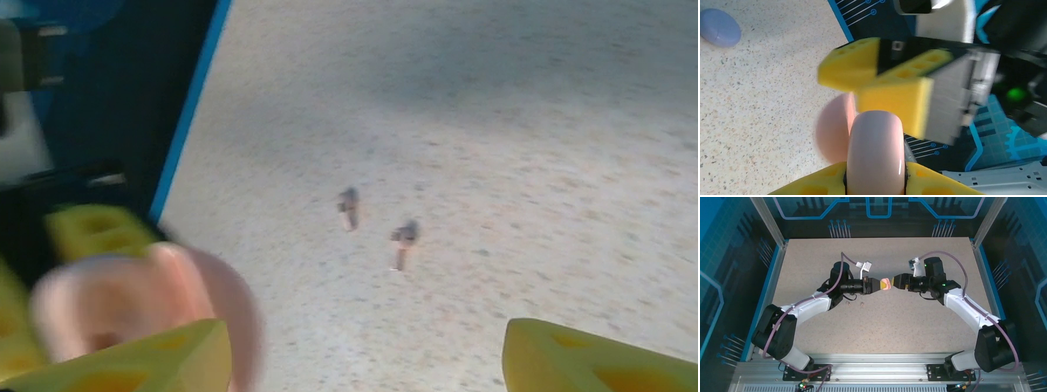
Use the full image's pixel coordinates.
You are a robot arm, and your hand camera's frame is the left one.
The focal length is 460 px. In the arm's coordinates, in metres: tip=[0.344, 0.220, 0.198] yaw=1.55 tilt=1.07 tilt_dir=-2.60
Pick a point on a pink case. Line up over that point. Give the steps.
Pink case: pixel (123, 301)
Where the gripper would land: (638, 344)
Gap right in the image ≈ -0.041 m
Gap up in the image ≈ 0.008 m
Image right, in the arm's axes = (cos(yaw), sin(yaw)) = (cos(1.55), sin(1.55)) = (0.021, 1.000)
Image up, in the arm's axes = (-sin(yaw), cos(yaw)) = (-1.000, 0.021)
Move = gap right × image right + gap up × image up = -0.041 × (0.021, 1.000) + 0.008 × (-1.000, 0.021) = (-0.009, -0.041) m
New position = tip + move = (0.344, 0.220) + (-0.009, -0.041) = (0.335, 0.179) m
Length of the move = √((-0.009)² + (-0.041)²) = 0.042 m
Lined up already (within 0.02 m)? 0.042 ≥ 0.02, so no
